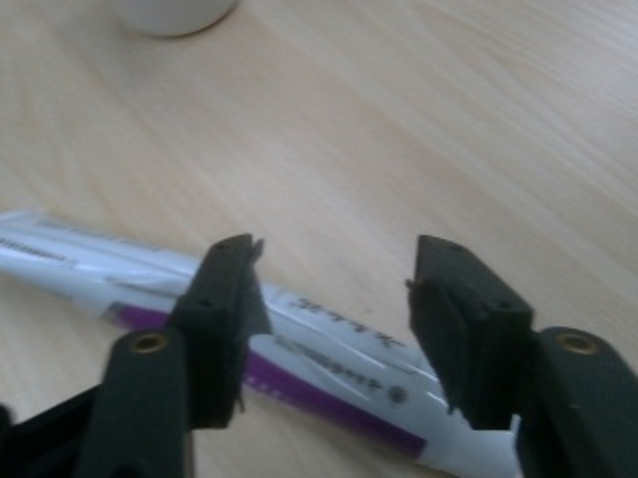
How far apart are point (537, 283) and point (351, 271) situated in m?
0.067

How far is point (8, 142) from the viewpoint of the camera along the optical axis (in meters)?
0.199

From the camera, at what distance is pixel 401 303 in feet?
0.524

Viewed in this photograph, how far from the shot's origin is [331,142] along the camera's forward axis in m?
0.192

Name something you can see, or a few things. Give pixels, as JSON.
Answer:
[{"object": "toothpaste tube", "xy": [172, 289]}]

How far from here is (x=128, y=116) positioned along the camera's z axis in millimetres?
202

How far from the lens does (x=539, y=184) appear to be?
17.9 cm

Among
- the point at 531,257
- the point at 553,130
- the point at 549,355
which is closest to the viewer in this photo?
the point at 549,355

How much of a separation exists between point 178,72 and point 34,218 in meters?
0.098

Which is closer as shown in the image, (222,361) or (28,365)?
(222,361)

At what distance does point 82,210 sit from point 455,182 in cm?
15.8

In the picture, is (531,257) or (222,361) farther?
(531,257)

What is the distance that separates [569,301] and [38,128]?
24.1 cm

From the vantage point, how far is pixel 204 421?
0.238 ft

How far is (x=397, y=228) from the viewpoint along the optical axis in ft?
0.566

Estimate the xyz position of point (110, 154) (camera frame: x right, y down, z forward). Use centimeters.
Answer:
(-9.5, -3.9, 19.3)

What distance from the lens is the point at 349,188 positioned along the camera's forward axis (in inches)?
7.13

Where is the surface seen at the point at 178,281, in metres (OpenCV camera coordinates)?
(-0.043, 0.013, 0.131)
